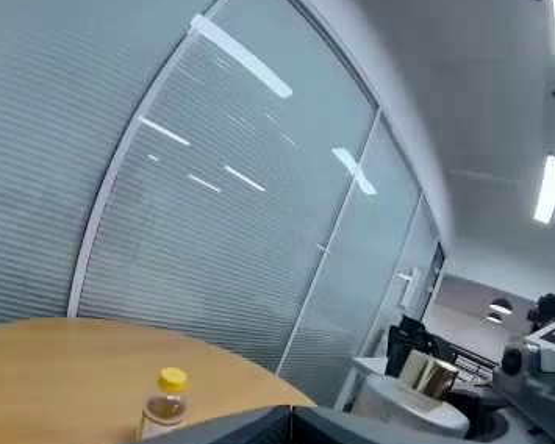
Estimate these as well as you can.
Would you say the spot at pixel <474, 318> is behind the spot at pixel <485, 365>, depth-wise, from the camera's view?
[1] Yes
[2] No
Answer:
1
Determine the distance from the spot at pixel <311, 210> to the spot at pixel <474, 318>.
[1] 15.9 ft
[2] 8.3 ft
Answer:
1
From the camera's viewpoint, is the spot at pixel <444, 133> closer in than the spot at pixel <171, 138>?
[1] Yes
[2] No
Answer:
2
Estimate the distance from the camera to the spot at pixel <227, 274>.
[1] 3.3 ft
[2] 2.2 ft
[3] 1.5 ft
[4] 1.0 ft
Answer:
1
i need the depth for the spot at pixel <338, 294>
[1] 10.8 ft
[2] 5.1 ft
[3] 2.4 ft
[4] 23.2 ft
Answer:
2
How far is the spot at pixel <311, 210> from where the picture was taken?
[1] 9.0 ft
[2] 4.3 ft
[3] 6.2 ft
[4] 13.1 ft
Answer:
2
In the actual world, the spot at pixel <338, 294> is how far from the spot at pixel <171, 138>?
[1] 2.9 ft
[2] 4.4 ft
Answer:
2
